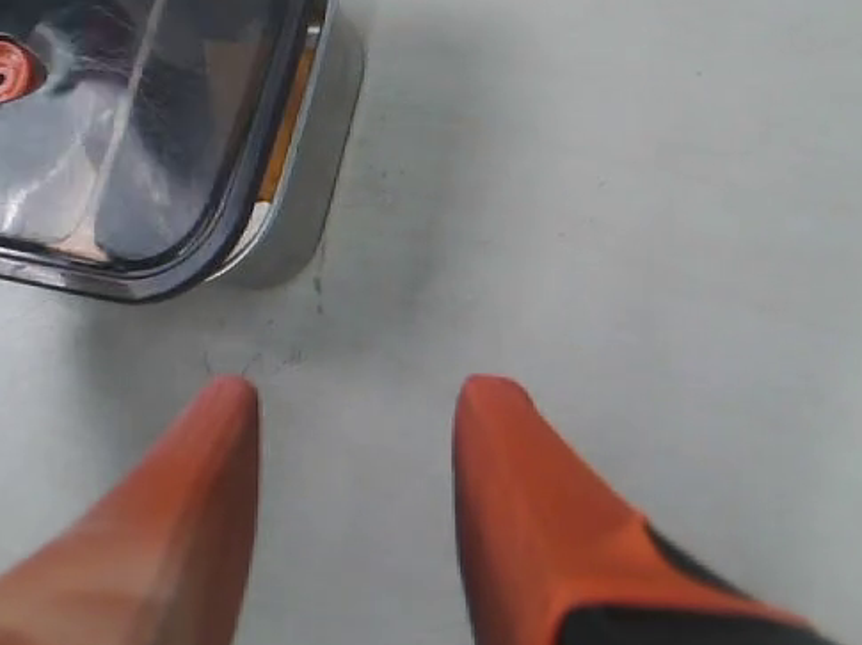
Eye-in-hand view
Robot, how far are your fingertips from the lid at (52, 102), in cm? Approximately 24.1 cm.
